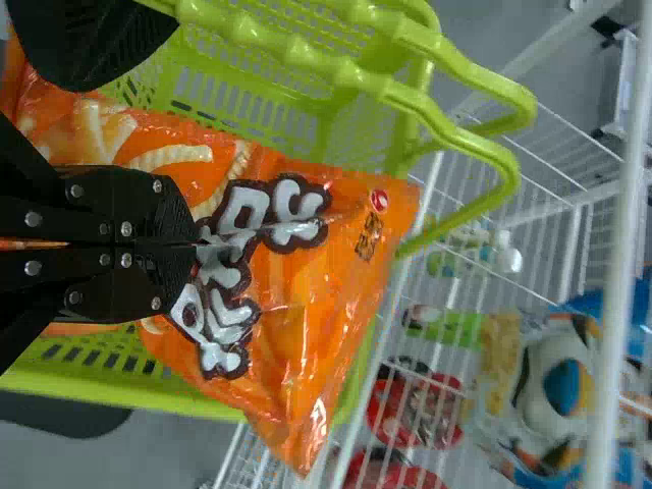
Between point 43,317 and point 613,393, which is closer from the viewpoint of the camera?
point 43,317

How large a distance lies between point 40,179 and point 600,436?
0.825 feet

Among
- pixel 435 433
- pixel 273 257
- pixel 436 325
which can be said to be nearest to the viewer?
pixel 273 257

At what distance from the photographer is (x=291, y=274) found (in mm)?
195

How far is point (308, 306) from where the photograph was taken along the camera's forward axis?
0.657 feet

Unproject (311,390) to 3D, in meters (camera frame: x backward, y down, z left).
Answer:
(-0.206, 0.077, 0.010)

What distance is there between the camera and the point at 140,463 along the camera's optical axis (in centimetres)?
94.2

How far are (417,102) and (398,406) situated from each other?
1.739 feet

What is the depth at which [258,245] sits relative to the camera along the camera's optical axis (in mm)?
190

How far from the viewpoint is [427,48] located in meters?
0.15

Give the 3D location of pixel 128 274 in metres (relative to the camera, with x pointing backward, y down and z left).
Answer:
(-0.127, 0.010, 0.064)

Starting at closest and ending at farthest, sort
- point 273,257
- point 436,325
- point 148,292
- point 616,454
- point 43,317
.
1. point 43,317
2. point 148,292
3. point 273,257
4. point 616,454
5. point 436,325

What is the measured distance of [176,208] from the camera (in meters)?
0.15

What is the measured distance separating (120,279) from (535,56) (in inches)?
18.65

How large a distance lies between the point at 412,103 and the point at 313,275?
93 mm

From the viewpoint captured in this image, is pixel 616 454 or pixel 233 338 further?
pixel 616 454

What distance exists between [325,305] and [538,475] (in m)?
0.32

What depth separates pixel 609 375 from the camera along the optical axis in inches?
8.04

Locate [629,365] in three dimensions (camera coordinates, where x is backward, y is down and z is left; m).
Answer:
(-0.355, 0.110, -0.266)

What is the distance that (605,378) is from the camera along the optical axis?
20.4 cm

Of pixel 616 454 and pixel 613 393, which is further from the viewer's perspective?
pixel 616 454

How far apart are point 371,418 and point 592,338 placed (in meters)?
0.34

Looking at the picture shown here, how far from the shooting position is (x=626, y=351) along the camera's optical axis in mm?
362
